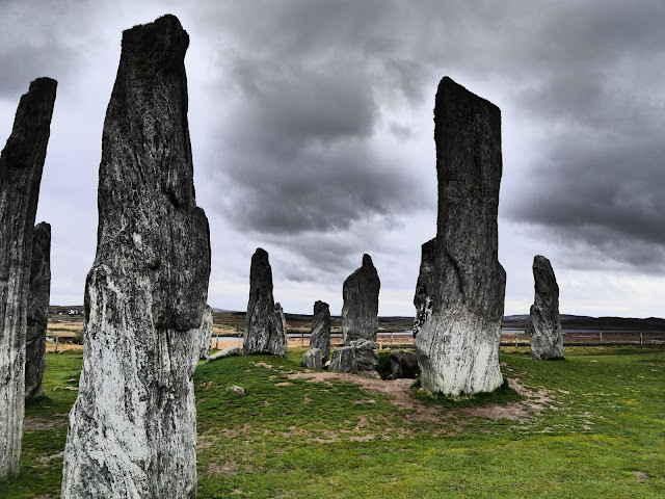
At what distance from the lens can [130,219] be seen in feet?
27.9

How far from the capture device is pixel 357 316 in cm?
3388

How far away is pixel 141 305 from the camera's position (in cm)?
836

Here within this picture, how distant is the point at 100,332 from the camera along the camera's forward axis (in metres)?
8.21

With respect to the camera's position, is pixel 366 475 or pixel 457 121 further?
pixel 457 121

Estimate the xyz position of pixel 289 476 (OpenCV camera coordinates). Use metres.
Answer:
(-1.00, 5.28, 11.19)

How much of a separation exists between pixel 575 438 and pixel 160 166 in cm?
1368

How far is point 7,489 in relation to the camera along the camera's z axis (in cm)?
1004

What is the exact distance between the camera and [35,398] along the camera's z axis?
1912 cm

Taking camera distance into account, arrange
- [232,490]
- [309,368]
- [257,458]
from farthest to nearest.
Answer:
[309,368] > [257,458] > [232,490]

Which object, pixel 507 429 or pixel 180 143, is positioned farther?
pixel 507 429

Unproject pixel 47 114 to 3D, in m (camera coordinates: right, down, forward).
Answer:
(-6.85, -3.23, 11.54)

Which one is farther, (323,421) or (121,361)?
(323,421)

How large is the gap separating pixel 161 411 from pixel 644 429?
15.5 metres

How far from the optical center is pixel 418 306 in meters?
27.9

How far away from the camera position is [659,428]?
625 inches

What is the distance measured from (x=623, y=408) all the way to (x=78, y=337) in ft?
179

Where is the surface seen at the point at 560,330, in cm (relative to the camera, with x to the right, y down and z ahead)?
(1529, 540, 3222)

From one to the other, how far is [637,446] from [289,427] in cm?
1032

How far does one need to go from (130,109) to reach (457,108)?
1481 cm

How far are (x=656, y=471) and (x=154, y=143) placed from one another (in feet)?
43.1

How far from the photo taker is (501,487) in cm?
1005

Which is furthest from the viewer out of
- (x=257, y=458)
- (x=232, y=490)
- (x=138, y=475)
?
(x=257, y=458)
